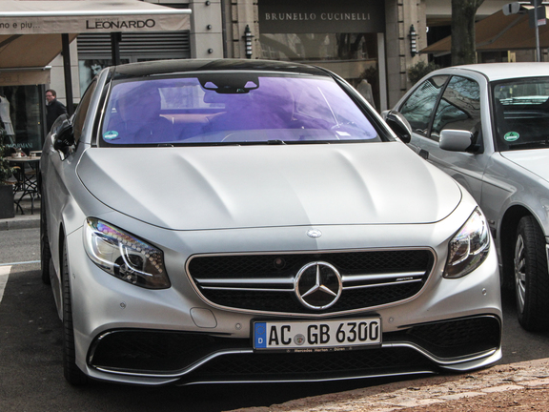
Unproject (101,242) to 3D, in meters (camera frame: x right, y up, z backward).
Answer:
(-0.72, -0.15, -3.38)

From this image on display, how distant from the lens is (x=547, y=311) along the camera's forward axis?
15.6 ft

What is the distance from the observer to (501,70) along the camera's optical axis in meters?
6.33

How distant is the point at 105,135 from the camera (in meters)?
4.42

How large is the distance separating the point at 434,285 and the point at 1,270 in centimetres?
505

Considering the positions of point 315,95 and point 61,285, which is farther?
point 315,95

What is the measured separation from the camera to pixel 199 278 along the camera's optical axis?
10.7 feet

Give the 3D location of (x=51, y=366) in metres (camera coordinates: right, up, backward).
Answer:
(-1.19, -0.86, -4.34)

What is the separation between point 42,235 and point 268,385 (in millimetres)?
3098

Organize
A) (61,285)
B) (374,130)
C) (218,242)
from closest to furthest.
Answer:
1. (218,242)
2. (61,285)
3. (374,130)

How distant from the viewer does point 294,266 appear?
3300mm

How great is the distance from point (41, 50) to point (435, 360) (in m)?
12.4

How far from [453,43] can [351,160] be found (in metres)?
11.7

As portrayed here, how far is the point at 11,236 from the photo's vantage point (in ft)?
33.4

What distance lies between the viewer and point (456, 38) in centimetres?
1505

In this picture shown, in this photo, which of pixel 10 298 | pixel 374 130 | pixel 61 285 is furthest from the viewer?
pixel 10 298

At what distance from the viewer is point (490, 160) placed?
18.0ft

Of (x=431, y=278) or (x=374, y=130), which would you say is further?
(x=374, y=130)

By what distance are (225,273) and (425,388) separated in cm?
98

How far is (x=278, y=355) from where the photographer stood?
3.31m

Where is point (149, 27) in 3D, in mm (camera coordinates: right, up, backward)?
(-1670, 2381, -10830)

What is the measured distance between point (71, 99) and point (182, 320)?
31.5 feet

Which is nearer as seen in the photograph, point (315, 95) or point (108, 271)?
point (108, 271)
